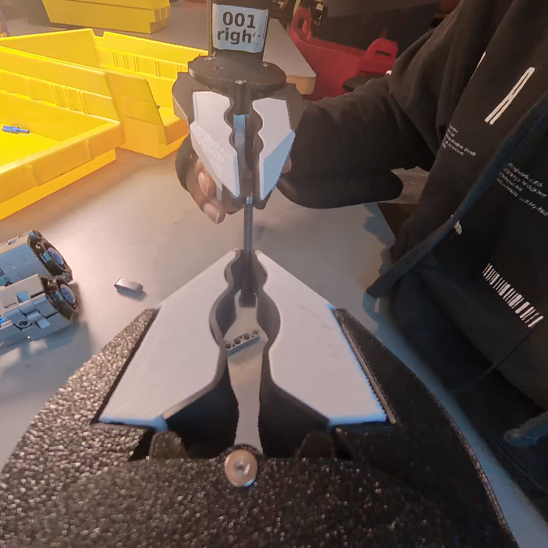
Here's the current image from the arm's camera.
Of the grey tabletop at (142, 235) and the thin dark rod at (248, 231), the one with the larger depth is the grey tabletop.
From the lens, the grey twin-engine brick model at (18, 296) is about 7 inches away.
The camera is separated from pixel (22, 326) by 7 inches.
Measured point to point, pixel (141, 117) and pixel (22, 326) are 12 inches apart.
